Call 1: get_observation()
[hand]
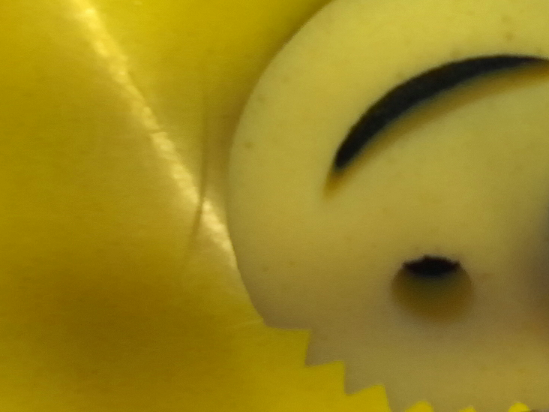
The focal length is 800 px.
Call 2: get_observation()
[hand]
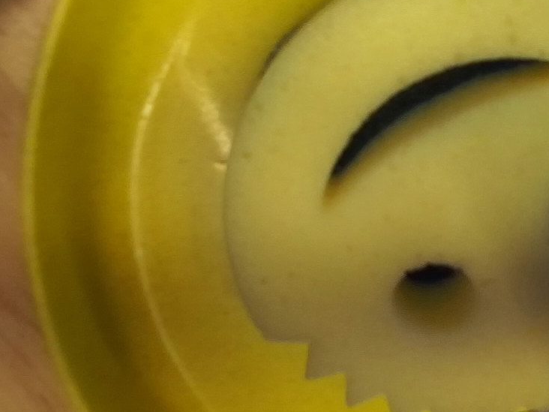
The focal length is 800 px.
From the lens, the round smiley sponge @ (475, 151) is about 5.6 inches away.
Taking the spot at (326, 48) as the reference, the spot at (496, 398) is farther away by 1.2 inches.
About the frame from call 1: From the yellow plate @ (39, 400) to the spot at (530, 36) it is 6.3 inches.
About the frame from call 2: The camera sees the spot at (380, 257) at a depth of 6.1 inches.
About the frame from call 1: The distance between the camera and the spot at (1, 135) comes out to 7.7 inches.
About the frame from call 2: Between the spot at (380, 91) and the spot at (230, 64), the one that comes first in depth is the spot at (380, 91).
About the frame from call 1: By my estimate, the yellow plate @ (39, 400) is 8.8 inches from the camera.
